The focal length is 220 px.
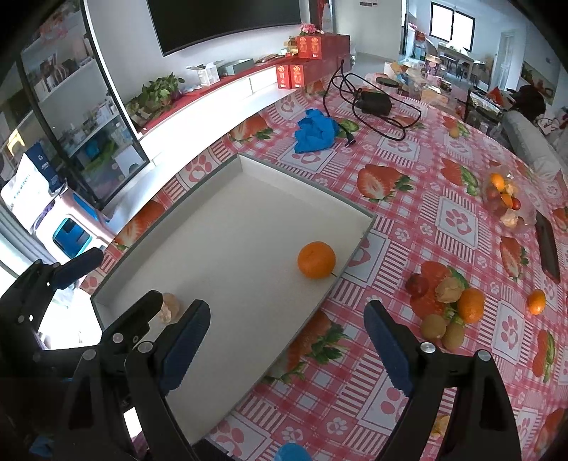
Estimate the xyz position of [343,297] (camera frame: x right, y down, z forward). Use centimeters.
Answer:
(5.6, 5.5, 20.6)

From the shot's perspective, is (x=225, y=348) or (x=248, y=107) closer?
(x=225, y=348)

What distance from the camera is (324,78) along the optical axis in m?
0.456

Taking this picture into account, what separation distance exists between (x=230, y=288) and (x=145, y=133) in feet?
4.788

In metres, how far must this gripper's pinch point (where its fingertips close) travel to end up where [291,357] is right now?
0.086

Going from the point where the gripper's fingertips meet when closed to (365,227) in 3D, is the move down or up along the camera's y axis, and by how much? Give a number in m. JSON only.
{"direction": "up", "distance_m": 0.052}

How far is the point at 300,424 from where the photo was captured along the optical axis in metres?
0.144

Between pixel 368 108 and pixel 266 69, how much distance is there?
186.2 centimetres

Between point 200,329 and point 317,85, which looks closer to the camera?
point 200,329

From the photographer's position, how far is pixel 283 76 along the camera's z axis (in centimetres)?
173.7

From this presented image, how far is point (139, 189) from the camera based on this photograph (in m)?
1.206

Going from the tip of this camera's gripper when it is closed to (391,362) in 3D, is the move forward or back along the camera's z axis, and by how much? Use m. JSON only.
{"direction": "back", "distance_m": 0.056}

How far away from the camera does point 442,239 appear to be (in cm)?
22.7

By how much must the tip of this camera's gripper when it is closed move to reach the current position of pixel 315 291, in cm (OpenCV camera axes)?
(2.7, 1.2, 7.8)

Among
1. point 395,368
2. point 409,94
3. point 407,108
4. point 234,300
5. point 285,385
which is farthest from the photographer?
point 409,94

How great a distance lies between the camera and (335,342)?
18.4cm

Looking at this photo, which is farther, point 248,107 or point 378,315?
point 248,107

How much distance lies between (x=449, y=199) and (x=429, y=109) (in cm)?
36.1

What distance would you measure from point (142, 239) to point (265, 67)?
2.124 meters

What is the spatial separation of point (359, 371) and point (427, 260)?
0.145 m

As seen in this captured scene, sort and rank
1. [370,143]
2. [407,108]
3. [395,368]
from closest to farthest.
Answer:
1. [395,368]
2. [370,143]
3. [407,108]

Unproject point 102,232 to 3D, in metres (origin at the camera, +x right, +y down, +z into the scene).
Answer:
(-0.996, -0.054, 0.875)

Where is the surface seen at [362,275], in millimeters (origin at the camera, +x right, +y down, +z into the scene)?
(79, 35, 216)

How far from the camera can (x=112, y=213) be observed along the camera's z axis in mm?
1122

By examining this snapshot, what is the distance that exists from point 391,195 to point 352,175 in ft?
0.208

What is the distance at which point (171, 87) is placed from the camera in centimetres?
112.6

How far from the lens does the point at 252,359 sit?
0.584 ft
